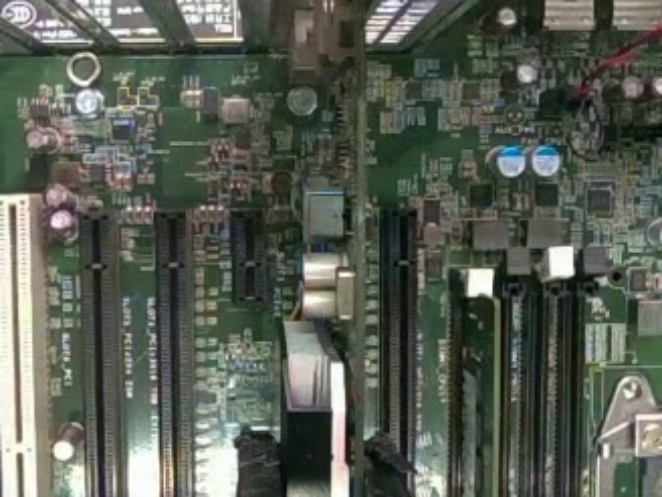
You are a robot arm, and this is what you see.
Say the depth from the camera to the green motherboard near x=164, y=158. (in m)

0.216 meters

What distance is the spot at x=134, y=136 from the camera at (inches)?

8.4 inches

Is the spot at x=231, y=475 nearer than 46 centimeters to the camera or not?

yes

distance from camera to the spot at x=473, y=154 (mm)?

222 millimeters

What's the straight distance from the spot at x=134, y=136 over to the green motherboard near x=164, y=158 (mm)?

10 millimeters

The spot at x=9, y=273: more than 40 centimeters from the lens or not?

no

